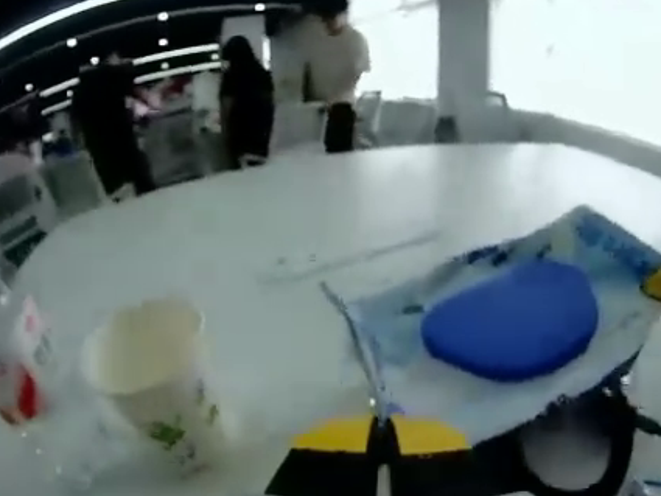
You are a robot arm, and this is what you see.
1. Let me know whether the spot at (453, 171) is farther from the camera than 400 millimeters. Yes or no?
Yes
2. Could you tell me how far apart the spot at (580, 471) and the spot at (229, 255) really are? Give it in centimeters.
Approximately 39.4 centimeters
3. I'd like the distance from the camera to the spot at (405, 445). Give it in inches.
Approximately 3.0 inches
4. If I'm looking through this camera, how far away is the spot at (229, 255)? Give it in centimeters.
Approximately 38.5 centimeters
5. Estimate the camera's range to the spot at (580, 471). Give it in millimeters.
Approximately 111 millimeters
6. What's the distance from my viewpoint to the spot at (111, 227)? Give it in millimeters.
Approximately 544 millimeters
